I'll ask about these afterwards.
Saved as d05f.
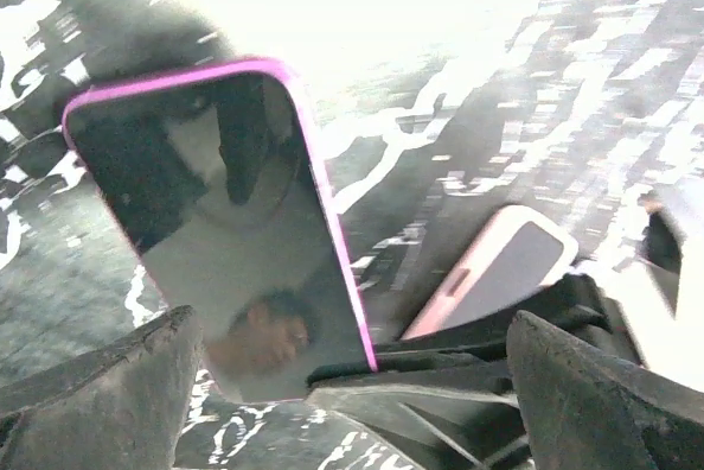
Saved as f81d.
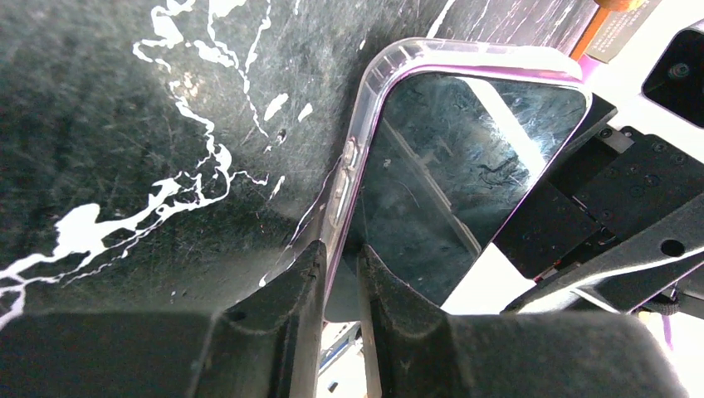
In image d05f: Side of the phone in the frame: left.
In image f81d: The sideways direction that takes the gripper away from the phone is left.
